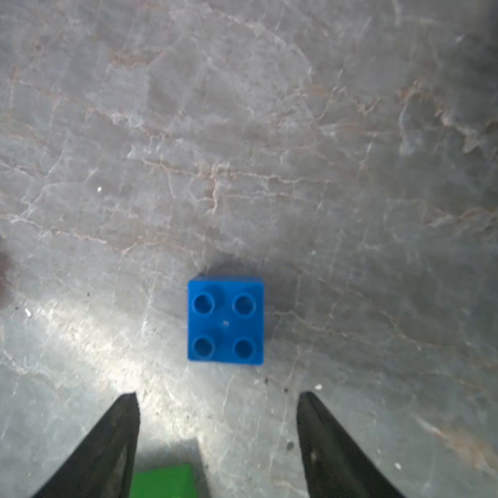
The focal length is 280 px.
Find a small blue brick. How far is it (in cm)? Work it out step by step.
Position in the image: (225, 299)
Endpoints: (188, 320), (263, 320)
Size in the image = 263 − 188 = 75 px
Physical size ≈ 3.1 cm
Distance from the camera = focal length × physical size ÷ size in the image = 280 × 3.1 ÷ 75 = 11.6 cm
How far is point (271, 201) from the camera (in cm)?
12.9
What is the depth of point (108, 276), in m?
0.141
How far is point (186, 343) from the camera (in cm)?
13.6
